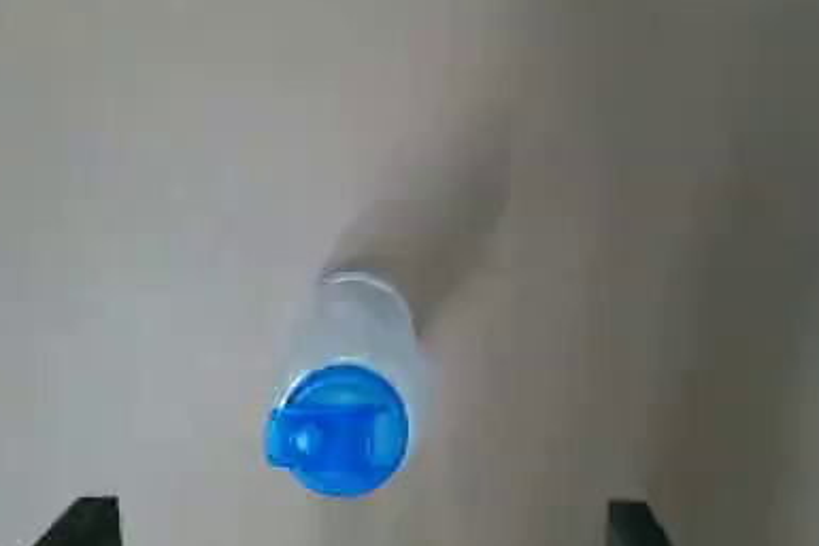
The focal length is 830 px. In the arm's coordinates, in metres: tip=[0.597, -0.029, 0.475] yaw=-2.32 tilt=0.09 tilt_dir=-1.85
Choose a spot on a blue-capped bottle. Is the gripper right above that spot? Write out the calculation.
Blue-capped bottle: at (354, 383)
Spot straight below the gripper: (363, 258)
Error right in the image: about -0.005 m
Error up in the image: about -0.037 m
Image right, in the arm's axes = (cos(yaw), sin(yaw)) = (cos(-2.32), sin(-2.32)) = (-0.681, -0.732)
Image up, in the arm's axes = (-sin(yaw), cos(yaw)) = (0.732, -0.681)
Move = error right * image right + error up * image up = -0.005 * (-0.681, -0.732) + (-0.037) * (0.732, -0.681) = (-0.024, 0.029) m
New position = tip + move = (0.597, -0.029) + (-0.024, 0.029) = (0.573, 0.000) m
Distance to move = sqrt((-0.024)^2 + 0.029^2) = 0.038 m
Lined up (within 0.02 m)? 0.038 >= 0.02, so no
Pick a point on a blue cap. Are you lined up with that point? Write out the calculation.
Blue cap: at (339, 425)
Spot straight below the gripper: (363, 258)
Error right in the image: about -0.013 m
Error up in the image: about -0.054 m
Image right, in the arm's axes = (cos(yaw), sin(yaw)) = (cos(-2.32), sin(-2.32)) = (-0.681, -0.732)
Image up, in the arm's axes = (-sin(yaw), cos(yaw)) = (0.732, -0.681)
Move = error right * image right + error up * image up = -0.013 * (-0.681, -0.732) + (-0.054) * (0.732, -0.681) = (-0.031, 0.046) m
New position = tip + move = (0.597, -0.029) + (-0.031, 0.046) = (0.566, 0.017) m
Distance to move = sqrt((-0.031)^2 + 0.046^2) = 0.055 m
Lined up (within 0.02 m)? 0.055 >= 0.02, so no
